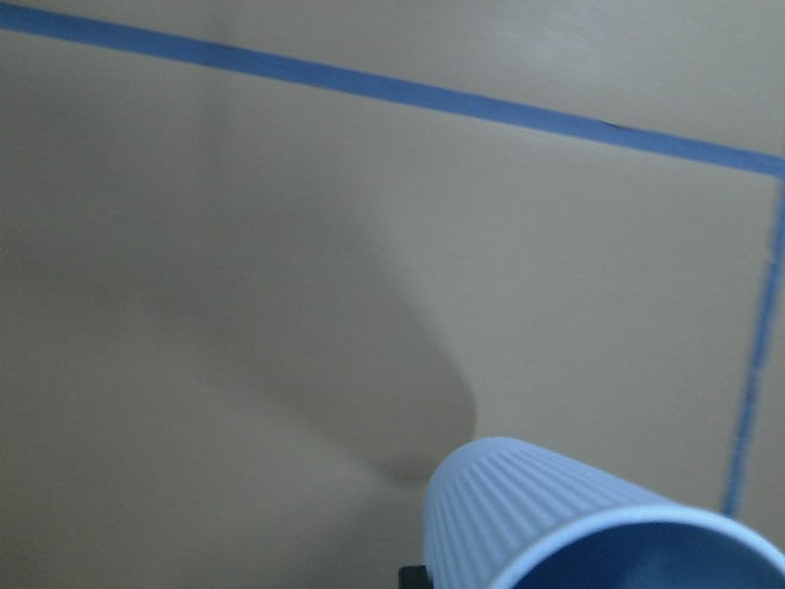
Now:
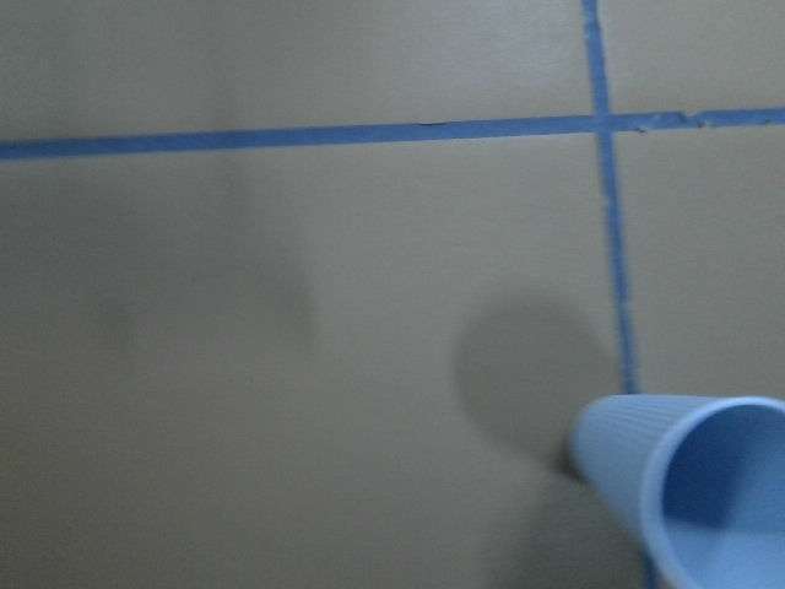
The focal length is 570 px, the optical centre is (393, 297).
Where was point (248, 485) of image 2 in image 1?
[337, 510]
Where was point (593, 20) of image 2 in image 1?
out of view
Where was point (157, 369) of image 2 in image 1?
[253, 357]
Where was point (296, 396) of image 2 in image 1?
[411, 416]
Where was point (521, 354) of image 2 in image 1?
[662, 406]
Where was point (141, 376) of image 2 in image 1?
[232, 362]
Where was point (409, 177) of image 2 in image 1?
[586, 182]
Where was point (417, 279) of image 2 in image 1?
[571, 303]
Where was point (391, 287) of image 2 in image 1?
[541, 307]
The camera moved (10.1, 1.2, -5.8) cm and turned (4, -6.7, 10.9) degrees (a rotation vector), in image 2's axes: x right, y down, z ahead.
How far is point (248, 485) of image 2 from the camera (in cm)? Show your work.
Same point in image 1: (337, 510)
Lens distortion: small
With the camera's turn undone = (337, 510) rotated by (-4, 6.7, -10.9) degrees = (449, 557)
Disparity in x = 449 - 248 = 201 px
Pixels from centre = 449 - 393 = 56 px
Depth = (focal length * move right - pixels from centre * move ahead) / disparity = (570 * 10.1 - 56 * (-5.8)) / 201 = (5757 - (-324.8)) / 201 = 6081.8 / 201 = 30.3 cm
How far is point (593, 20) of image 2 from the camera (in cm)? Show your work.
Same point in image 1: out of view, so can't triangulate
Depth by eye ≈ 32.2 cm
